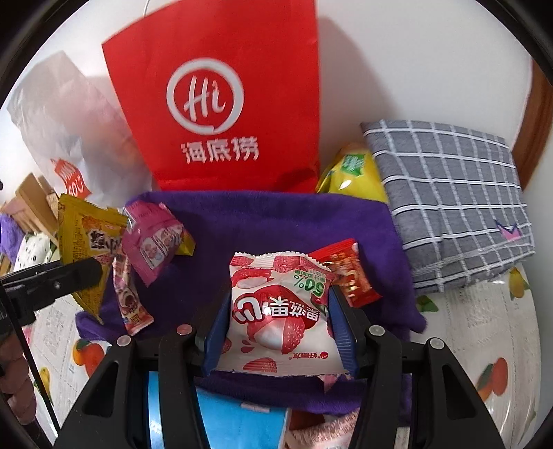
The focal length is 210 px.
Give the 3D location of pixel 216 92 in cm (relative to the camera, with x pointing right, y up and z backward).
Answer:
(-6.0, 13.4, -16.1)

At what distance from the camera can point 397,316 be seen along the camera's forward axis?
150mm

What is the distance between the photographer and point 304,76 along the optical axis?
0.488 feet

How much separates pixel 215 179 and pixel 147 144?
104 mm

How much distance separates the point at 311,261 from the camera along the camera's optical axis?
0.427ft

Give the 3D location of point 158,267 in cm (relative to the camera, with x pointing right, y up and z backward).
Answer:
(-12.2, -3.3, -18.6)

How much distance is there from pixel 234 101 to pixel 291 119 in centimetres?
5.8

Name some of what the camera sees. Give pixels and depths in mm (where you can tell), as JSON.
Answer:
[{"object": "folded grey checked cloth", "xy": [449, 204], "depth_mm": 206}, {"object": "small red packet", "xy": [349, 272], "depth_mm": 184}, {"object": "pink packet", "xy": [151, 241], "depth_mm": 187}, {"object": "yellow packet", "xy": [88, 252]}, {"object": "yellow bag", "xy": [352, 172], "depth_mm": 242}]

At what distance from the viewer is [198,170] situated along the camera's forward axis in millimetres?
243

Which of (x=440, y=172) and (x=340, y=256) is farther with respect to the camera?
(x=440, y=172)

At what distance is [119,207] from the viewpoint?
268 mm

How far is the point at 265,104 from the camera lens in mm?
173

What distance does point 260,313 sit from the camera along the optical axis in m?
0.097

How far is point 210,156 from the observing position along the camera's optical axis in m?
0.225

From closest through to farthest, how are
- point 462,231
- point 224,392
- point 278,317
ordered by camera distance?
point 278,317
point 224,392
point 462,231

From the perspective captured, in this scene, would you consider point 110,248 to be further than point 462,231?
No

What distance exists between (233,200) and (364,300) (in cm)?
18.4

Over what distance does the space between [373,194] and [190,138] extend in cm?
21.9
